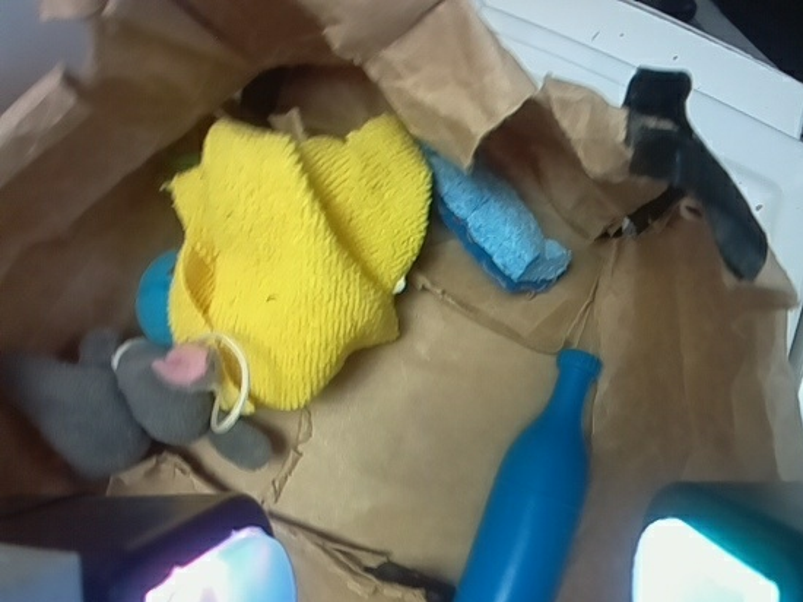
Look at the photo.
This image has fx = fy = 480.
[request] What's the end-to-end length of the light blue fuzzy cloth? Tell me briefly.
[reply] Probably 7.0cm.
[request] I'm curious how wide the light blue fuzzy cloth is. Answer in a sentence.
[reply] My estimate is 2.9cm.
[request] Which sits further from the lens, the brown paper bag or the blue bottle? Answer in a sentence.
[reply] I think the brown paper bag.
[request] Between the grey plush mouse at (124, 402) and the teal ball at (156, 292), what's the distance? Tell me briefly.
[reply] Roughly 3.8cm.
